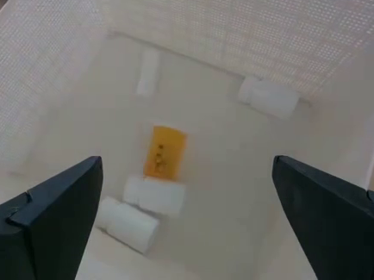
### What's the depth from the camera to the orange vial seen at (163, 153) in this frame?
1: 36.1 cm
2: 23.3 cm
1

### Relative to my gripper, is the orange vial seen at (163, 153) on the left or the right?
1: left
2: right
1

